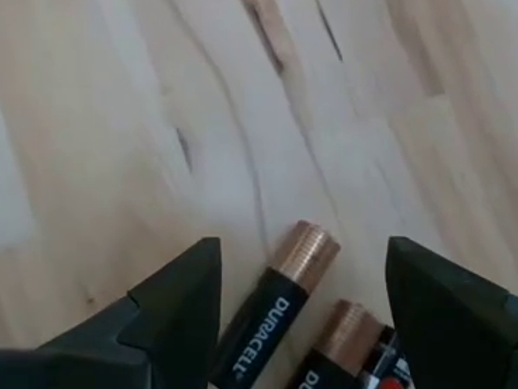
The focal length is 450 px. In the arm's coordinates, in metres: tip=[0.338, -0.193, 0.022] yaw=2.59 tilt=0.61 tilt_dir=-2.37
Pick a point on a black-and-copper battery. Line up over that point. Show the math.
Black-and-copper battery: at (263, 319)
Spot straight below the gripper: (289, 261)
Gap right in the picture ~ -0.007 m
Gap up in the picture ~ -0.015 m
Picture right, in the arm's axes = (cos(yaw), sin(yaw)) = (cos(2.59), sin(2.59)) = (-0.852, 0.524)
Picture up, in the arm's axes = (-sin(yaw), cos(yaw)) = (-0.524, -0.852)
Move = gap right * picture right + gap up * picture up = -0.007 * (-0.852, 0.524) + (-0.015) * (-0.524, -0.852) = (0.014, 0.009) m
Target = tip + move = (0.338, -0.193) + (0.014, 0.009) = (0.352, -0.184) m
Length of the move = sqrt(0.014**2 + 0.009**2) = 0.017 m
Lined up already (within 0.02 m)? 0.017 < 0.02, so yes
